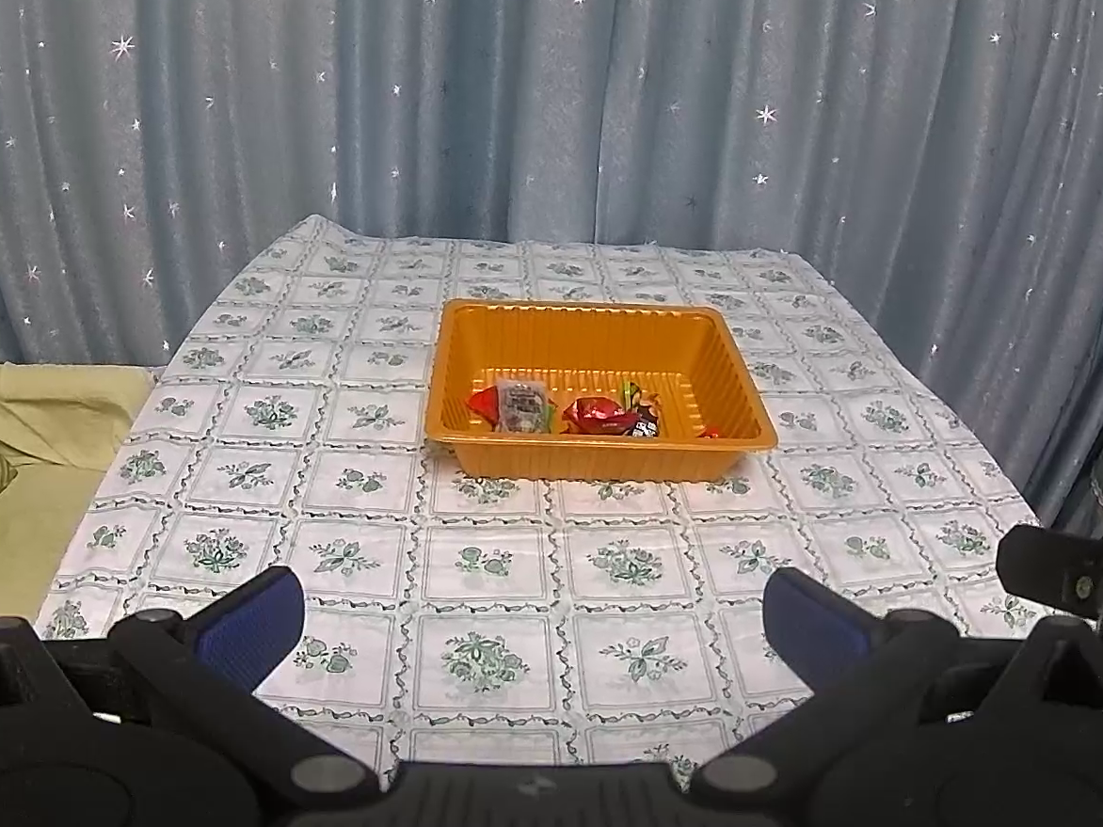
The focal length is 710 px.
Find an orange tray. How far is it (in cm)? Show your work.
Position in the image: (718, 363)
Endpoints: (429, 387), (759, 394)
Apparent size = sqrt((759 - 429)^2 + (394 - 387)^2) = 330 px
Real size ≈ 27.7 cm
Distance = focal length * real size / apparent size = 710 * 27.7 / 330 = 59.6 cm
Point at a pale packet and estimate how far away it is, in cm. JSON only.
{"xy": [520, 403], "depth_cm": 59.0}
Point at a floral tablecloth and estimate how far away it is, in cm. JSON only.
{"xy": [487, 561], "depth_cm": 49.4}
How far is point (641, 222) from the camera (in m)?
1.069
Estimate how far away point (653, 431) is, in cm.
60.0
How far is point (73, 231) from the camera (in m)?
0.993
